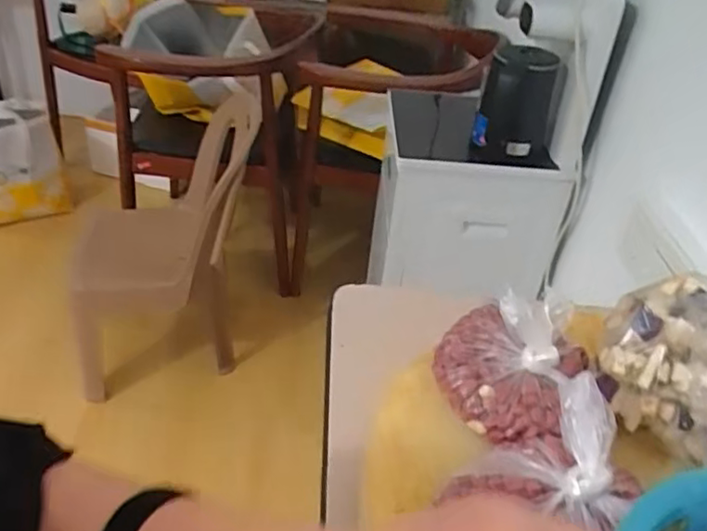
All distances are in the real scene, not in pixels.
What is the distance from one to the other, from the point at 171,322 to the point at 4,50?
1.488 metres

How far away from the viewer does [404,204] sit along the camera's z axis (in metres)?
1.130

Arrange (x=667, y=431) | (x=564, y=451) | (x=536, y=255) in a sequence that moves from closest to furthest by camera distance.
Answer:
(x=564, y=451)
(x=667, y=431)
(x=536, y=255)

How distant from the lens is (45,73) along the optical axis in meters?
2.241

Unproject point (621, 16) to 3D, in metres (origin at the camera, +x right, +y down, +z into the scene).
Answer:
(0.415, -0.387, 0.969)

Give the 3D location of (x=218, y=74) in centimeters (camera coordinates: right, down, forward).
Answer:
(-31.7, -44.7, 146.5)

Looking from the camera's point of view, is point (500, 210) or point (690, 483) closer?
point (690, 483)

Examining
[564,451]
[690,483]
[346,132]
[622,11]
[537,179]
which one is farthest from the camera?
[346,132]

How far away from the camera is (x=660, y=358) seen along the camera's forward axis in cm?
44.9

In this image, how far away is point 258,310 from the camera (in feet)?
5.983

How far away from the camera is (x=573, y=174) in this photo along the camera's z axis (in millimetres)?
1102

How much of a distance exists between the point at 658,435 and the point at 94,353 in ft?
4.238

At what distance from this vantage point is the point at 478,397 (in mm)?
463

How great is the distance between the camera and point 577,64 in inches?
40.94

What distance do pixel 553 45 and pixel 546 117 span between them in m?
0.120

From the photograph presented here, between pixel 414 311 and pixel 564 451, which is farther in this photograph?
pixel 414 311

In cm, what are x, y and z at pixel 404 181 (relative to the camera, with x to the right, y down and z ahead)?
(8.8, -14.6, 109.0)

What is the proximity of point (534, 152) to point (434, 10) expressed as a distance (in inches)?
47.08

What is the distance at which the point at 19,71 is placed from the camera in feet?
7.796

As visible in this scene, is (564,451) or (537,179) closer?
(564,451)

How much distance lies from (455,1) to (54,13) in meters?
1.439

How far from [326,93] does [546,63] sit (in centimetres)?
67.9

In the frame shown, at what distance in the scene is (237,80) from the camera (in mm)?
1502
